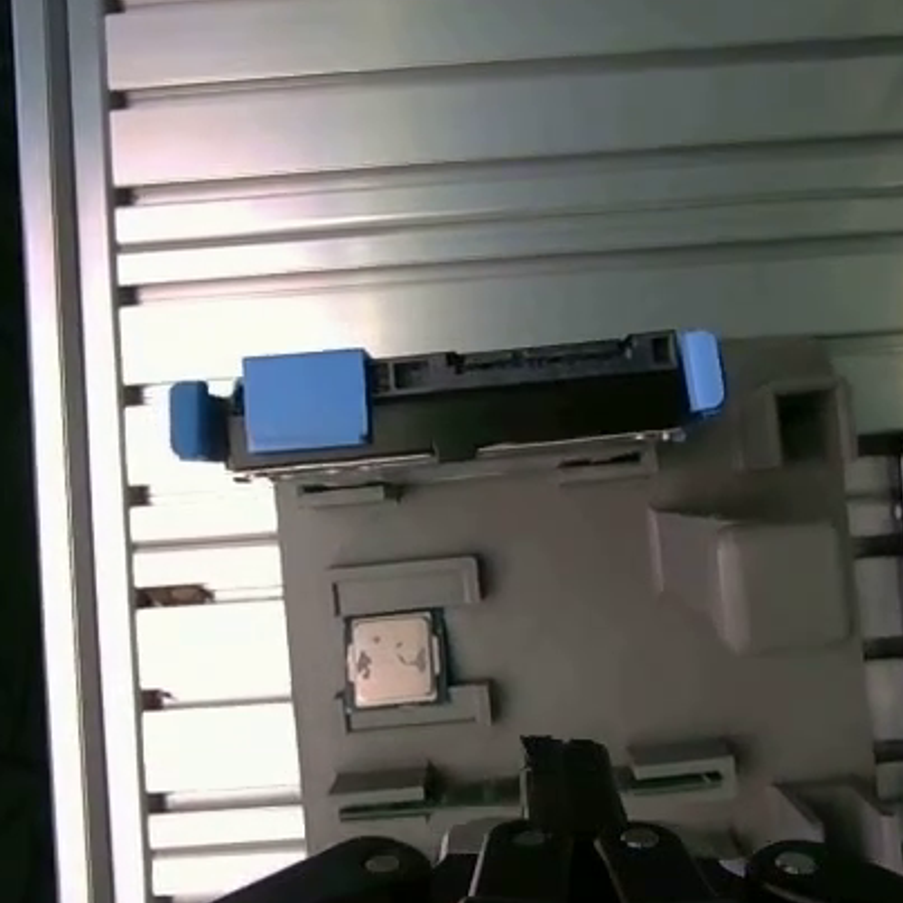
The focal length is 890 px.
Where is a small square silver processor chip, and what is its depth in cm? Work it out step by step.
Location: (395, 653)
Edge pixels: (349, 664), (438, 656)
Span in pixels = sqrt((438 - 349)^2 + (664 - 656)^2) = 89 px
True span ≈ 3.3 cm
Depth = focal length * true span / span in pixels = 890 * 3.3 / 89 = 33.0 cm
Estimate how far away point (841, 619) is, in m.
0.200
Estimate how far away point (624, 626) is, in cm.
33.7
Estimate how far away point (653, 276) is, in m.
0.350
